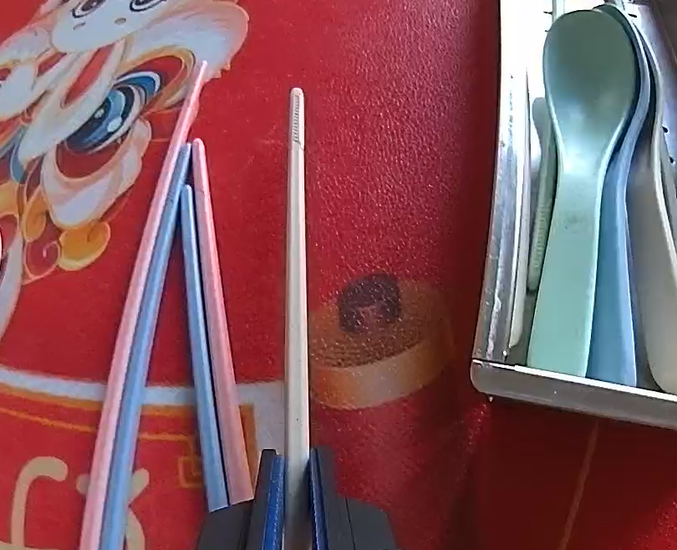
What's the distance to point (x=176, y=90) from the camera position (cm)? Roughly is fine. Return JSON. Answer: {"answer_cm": 22}
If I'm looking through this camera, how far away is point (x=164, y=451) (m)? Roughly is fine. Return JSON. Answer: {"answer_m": 0.15}
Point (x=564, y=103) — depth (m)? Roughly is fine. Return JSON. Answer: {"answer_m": 0.16}
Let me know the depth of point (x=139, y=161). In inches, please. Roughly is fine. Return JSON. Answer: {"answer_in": 8}
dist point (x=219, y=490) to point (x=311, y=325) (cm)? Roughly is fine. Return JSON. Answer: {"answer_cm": 6}
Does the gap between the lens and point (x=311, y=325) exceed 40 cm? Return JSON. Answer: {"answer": false}
